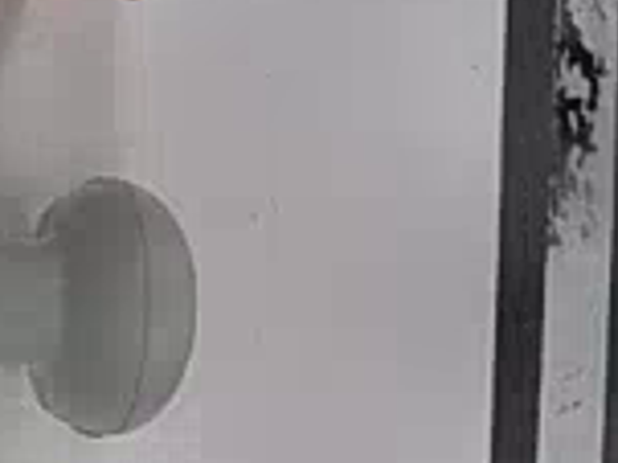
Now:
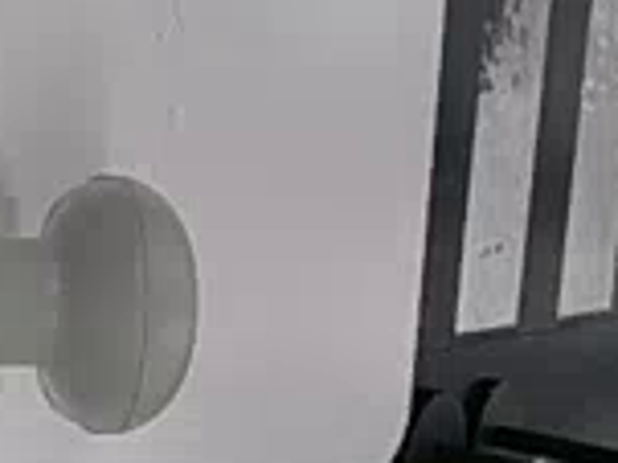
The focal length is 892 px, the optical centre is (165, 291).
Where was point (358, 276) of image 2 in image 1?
[425, 440]
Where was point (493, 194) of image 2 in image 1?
[568, 348]
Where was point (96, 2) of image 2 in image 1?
[173, 192]
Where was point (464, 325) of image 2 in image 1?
out of view
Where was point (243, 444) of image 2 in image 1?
out of view
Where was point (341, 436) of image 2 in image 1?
out of view
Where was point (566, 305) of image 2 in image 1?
out of view
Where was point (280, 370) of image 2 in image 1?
out of view
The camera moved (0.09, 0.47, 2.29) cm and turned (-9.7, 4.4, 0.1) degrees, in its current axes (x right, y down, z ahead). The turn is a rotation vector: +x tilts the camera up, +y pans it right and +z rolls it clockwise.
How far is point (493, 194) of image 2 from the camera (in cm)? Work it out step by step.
Same point in image 1: (568, 348)
Lens distortion: small
Without the rotation = (568, 348) rotated by (9.7, -4.4, -0.1) degrees = (489, 196)
Shift in x = 489 - 493 = -4 px, too small to triangulate
Estimated depth ~ 235.1 cm
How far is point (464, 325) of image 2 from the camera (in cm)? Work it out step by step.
Same point in image 1: out of view, so can't triangulate
Estimated depth ~ 232.5 cm
